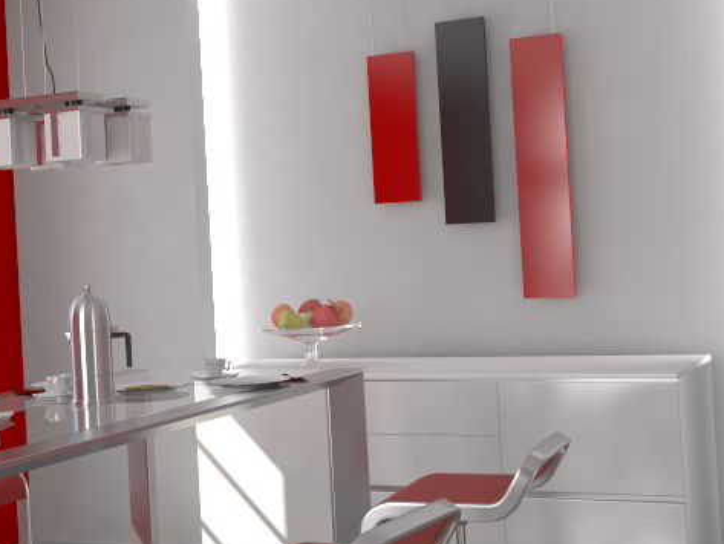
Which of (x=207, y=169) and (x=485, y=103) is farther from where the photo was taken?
(x=207, y=169)

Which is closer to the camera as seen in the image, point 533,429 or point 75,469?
point 533,429

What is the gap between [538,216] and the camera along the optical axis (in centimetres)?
523

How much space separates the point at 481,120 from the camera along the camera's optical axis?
209 inches

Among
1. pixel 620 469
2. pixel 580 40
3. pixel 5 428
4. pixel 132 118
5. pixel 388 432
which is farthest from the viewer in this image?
pixel 580 40

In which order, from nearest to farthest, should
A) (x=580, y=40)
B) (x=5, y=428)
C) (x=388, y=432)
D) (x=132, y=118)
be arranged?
(x=5, y=428) < (x=132, y=118) < (x=388, y=432) < (x=580, y=40)

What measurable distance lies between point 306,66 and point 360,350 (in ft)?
3.95

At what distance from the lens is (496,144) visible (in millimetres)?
5349

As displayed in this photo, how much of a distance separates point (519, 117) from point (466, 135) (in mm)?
225

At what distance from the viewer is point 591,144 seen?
5.20 meters

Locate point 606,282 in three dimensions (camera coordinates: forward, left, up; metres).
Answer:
(5.20, -0.92, -0.04)

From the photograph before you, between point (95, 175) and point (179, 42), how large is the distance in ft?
2.31

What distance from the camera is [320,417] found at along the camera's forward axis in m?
4.95

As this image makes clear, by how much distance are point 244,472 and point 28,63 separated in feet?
7.17

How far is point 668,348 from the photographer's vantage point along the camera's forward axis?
202 inches

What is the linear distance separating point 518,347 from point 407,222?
666 millimetres

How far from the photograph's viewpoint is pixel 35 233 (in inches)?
237

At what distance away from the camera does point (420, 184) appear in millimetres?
5429

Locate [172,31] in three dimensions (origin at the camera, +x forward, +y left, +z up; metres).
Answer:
(5.69, 0.80, 1.02)

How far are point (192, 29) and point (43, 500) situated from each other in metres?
2.20

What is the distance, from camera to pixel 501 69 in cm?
533

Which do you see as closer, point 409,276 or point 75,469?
point 409,276

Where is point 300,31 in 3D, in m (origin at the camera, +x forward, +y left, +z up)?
(5.67, 0.26, 1.01)
